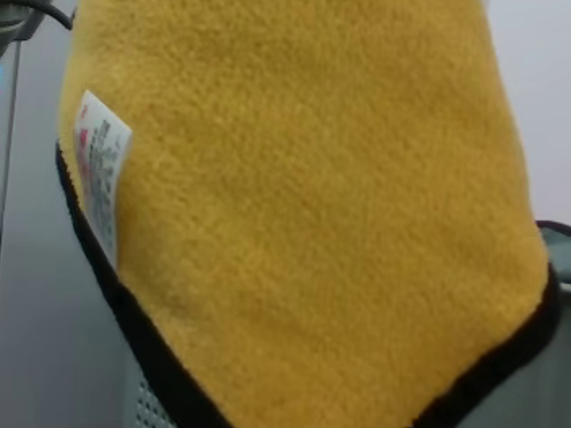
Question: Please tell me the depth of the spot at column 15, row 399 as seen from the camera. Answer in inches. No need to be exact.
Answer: 29 inches

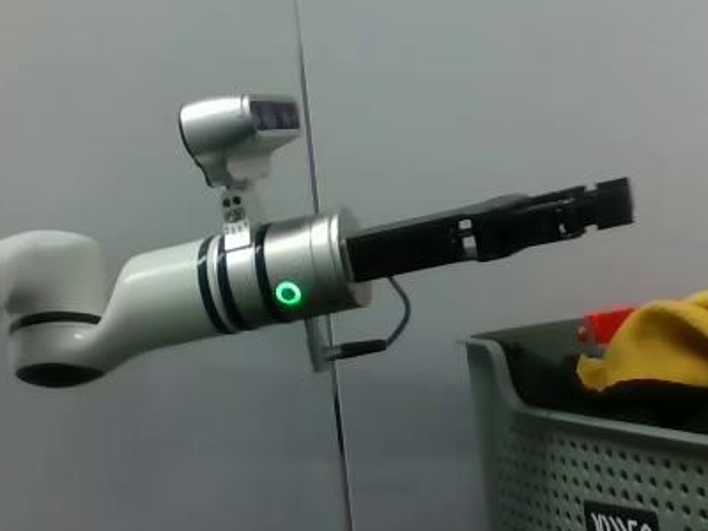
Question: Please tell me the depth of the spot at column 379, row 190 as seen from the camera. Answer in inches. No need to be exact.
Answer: 32 inches

